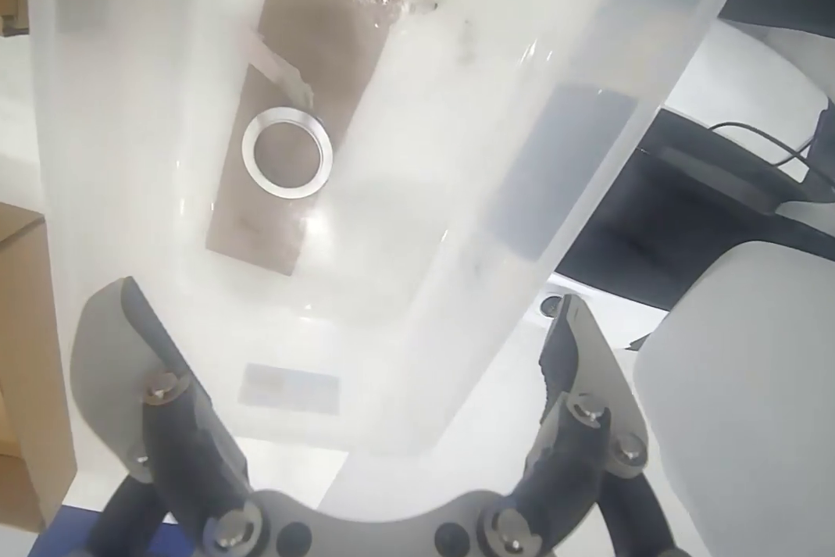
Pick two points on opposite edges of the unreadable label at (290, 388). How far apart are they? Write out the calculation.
Actual size ≈ 2.6 cm
Endpoints: (288, 410), (292, 369)
Apparent size = √((292 - 288)² + (410 - 369)²) = 41 px
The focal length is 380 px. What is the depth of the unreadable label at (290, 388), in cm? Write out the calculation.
Depth = focal length × actual size / apparent size = 380 × 2.6 / 41 = 24.1 cm
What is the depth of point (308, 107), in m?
0.208
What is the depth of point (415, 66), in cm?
20.1
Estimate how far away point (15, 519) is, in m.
0.329
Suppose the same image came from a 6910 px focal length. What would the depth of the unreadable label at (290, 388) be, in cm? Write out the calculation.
Depth = focal length × actual size / apparent size = 6910 × 2.6 / 41 = 438.2 cm
